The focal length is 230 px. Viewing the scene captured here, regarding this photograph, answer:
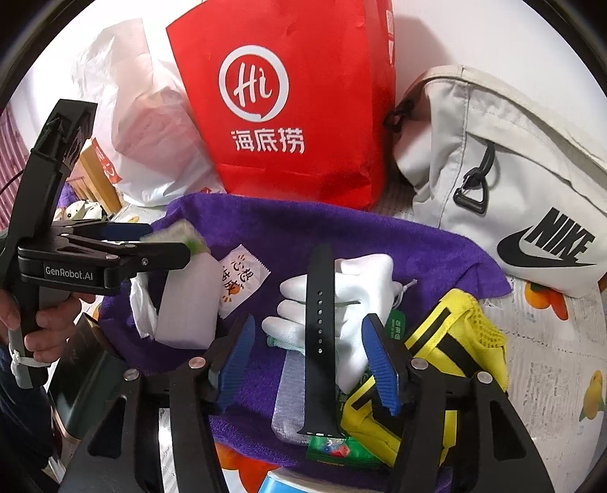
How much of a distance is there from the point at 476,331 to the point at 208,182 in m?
0.38

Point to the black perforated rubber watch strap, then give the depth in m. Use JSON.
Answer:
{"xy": [318, 330], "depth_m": 0.140}

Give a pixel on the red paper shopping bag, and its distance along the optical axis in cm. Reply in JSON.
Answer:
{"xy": [304, 95], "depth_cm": 16.9}

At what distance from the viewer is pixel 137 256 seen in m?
0.11

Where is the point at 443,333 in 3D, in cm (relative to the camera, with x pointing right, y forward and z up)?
(7.4, 10.8, -4.1)

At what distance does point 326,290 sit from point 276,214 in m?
0.12

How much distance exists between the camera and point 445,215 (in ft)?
0.62

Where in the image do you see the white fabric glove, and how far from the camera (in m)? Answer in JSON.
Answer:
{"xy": [357, 295], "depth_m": 0.138}

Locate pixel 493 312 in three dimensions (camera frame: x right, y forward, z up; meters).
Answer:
(0.177, 0.167, -0.052)

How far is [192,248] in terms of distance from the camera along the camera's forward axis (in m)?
0.19

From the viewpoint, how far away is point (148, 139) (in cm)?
23.6

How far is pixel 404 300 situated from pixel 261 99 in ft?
0.74

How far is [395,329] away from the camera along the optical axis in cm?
16.3

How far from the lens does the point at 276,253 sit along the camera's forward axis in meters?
0.24

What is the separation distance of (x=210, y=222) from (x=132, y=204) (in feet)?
0.90

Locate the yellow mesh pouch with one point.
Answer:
(455, 341)

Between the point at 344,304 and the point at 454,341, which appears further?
the point at 344,304

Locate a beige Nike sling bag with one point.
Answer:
(511, 170)

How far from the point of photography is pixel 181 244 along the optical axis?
0.492ft

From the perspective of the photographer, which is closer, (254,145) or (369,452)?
(369,452)

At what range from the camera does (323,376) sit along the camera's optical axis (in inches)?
4.99

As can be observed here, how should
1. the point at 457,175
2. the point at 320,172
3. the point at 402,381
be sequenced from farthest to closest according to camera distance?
the point at 320,172
the point at 457,175
the point at 402,381
